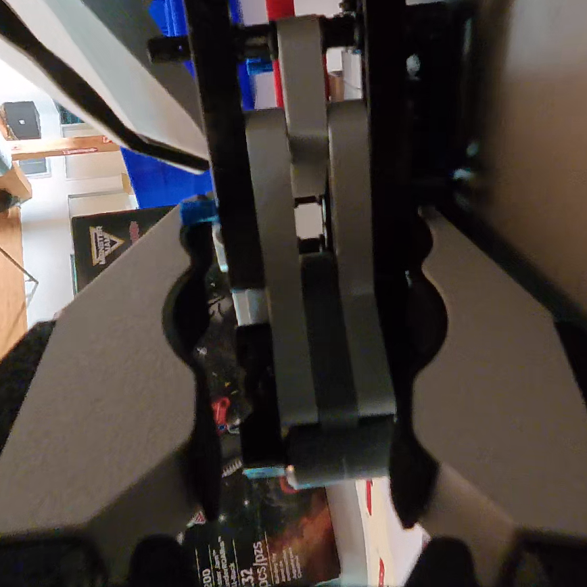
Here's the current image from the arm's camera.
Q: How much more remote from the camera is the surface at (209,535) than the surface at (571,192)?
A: 25.2 cm
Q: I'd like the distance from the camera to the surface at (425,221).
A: 11.9 cm
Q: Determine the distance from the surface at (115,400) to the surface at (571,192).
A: 8.2 cm
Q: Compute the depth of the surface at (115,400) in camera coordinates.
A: 8.0 cm
